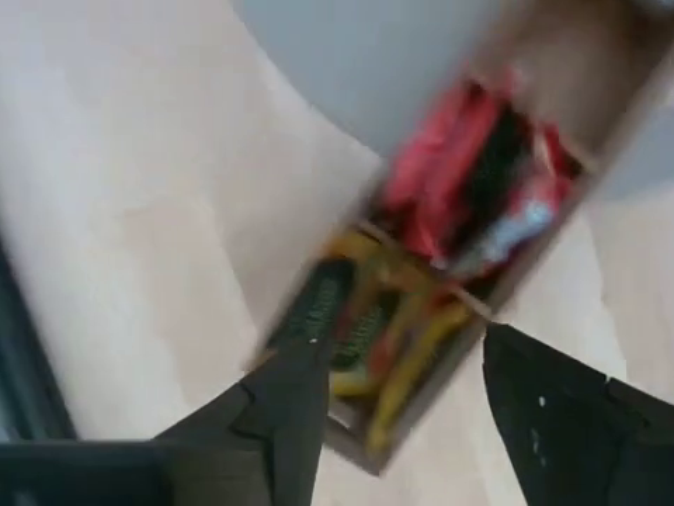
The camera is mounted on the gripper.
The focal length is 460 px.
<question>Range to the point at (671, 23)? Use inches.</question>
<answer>Roughly 8.3in from the viewpoint.</answer>
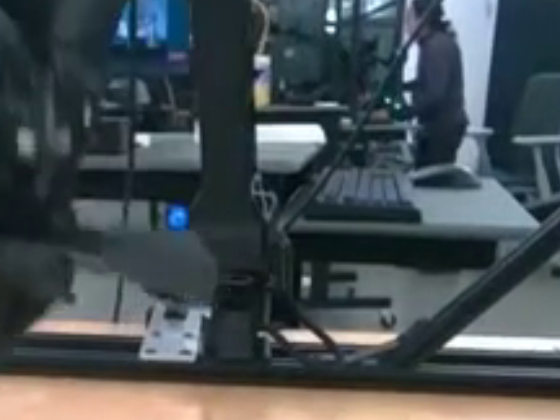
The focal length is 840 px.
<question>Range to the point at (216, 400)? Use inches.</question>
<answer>Roughly 27.0in from the viewpoint.</answer>
